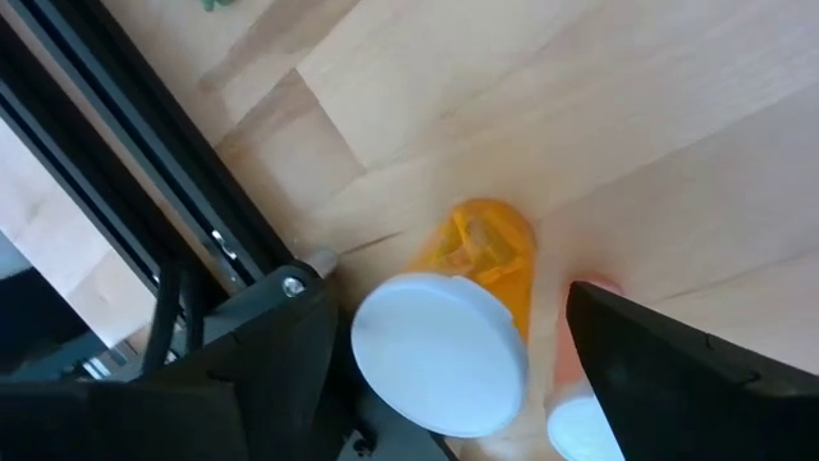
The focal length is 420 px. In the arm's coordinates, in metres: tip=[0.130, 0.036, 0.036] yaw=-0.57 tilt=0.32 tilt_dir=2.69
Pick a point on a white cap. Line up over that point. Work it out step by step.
White cap: at (440, 352)
Where the gripper would land: (451, 306)
Error right in the picture ≈ 0.001 m
Error up in the picture ≈ -0.004 m
Picture right, in the arm's axes = (cos(yaw), sin(yaw)) = (cos(-0.57), sin(-0.57)) = (0.842, -0.540)
Picture up, in the arm's axes = (-sin(yaw), cos(yaw)) = (0.540, 0.842)
Move = error right × picture right + error up × picture up = 0.001 × (0.842, -0.540) + (-0.004) × (0.540, 0.842) = (-0.001, -0.004) m
New position = tip + move = (0.130, 0.036) + (-0.001, -0.004) = (0.129, 0.032) m
Length of the move = √((-0.001)² + (-0.004)²) = 0.004 m
Already lined up (within 0.02 m)? 0.004 < 0.02, so yes
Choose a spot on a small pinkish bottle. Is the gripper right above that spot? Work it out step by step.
Small pinkish bottle: at (581, 424)
Where the gripper would land: (451, 306)
Error right in the picture ≈ 0.036 m
Error up in the picture ≈ -0.022 m
Picture right, in the arm's axes = (cos(yaw), sin(yaw)) = (cos(-0.57), sin(-0.57)) = (0.842, -0.540)
Picture up, in the arm's axes = (-sin(yaw), cos(yaw)) = (0.540, 0.842)
Move = error right × picture right + error up × picture up = 0.036 × (0.842, -0.540) + (-0.022) × (0.540, 0.842) = (0.018, -0.038) m
New position = tip + move = (0.130, 0.036) + (0.018, -0.038) = (0.148, -0.002) m
Length of the move = √(0.018² + (-0.038)²) = 0.042 m
Lined up (within 0.02 m)? 0.042 ≥ 0.02, so no
